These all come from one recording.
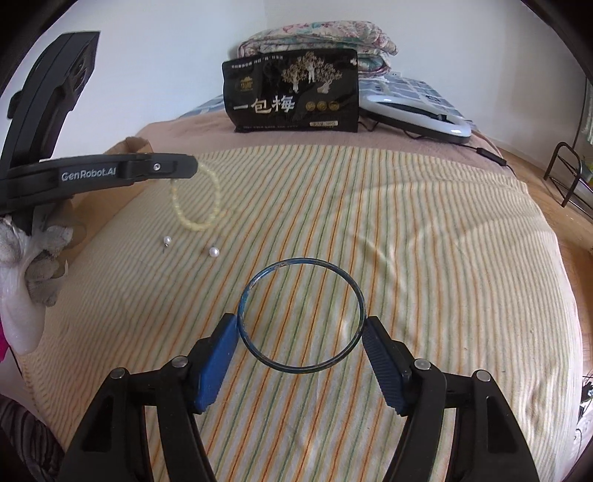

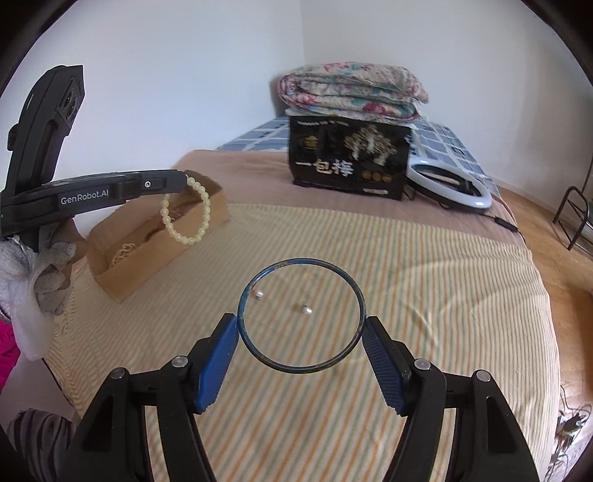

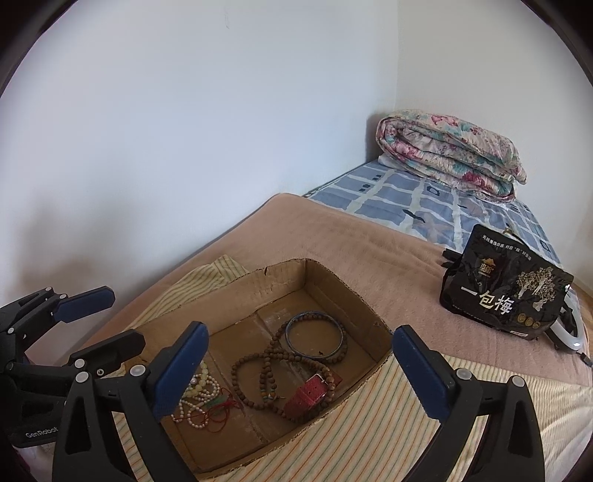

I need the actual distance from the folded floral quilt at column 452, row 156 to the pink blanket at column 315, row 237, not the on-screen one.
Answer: 818 mm
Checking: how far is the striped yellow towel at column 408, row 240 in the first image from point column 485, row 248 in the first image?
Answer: 89 mm
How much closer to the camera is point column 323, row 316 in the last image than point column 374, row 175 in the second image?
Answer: 104 mm
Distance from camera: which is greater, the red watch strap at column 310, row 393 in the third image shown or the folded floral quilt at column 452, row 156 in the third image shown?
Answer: the folded floral quilt
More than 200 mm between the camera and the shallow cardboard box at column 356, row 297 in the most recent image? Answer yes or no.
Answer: yes
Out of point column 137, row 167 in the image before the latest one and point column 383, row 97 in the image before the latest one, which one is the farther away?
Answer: point column 383, row 97 in the image before the latest one
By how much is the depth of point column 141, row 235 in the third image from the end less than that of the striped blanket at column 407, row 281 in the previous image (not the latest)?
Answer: 51 mm
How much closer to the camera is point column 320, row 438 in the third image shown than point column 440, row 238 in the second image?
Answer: 147 mm
